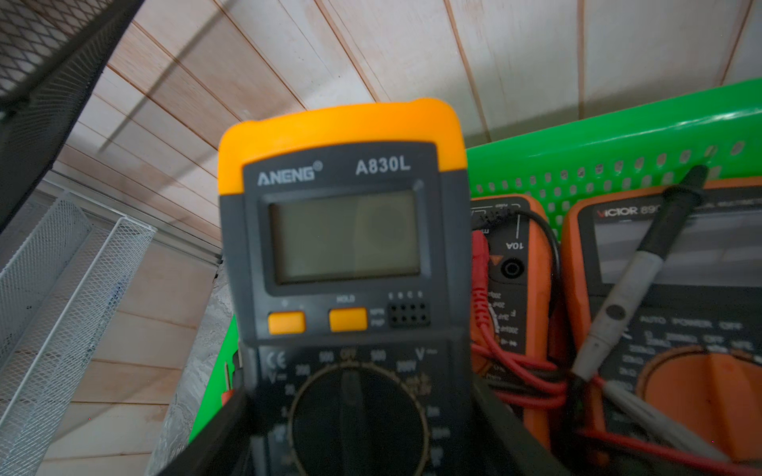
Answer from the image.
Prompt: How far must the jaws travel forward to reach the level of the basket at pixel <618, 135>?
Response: Ignoring sideways offset, the basket at pixel <618, 135> is ahead of the fingertips along the gripper's pointing direction by 0.069 m.

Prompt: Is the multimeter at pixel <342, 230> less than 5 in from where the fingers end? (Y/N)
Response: Y.

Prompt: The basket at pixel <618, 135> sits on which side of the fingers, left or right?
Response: In the photo, the basket at pixel <618, 135> is found to the right of the gripper.

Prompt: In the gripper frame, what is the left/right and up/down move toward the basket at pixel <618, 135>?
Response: The in-plane displacement from the gripper axis to the basket at pixel <618, 135> amounts to 0.117 m right and 0.071 m up.

